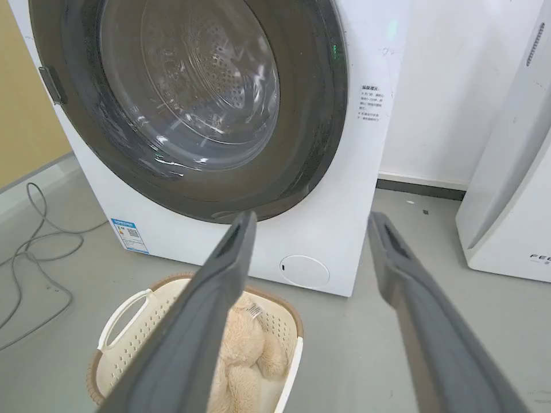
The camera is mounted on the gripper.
I want to know how far the spot at (547, 178) is from the camera.
47.8 cm
depth of the spot at (55, 340)
64.5 cm
Is the spot at (43, 321) more than 100 cm from where the picture was taken?
no
Does the spot at (46, 154) appear deeper in the image than the spot at (122, 135)?
yes
What's the distance from my viewpoint to the spot at (519, 76)?
53.4 cm
Report the depth value at the spot at (224, 149).
53.6 cm
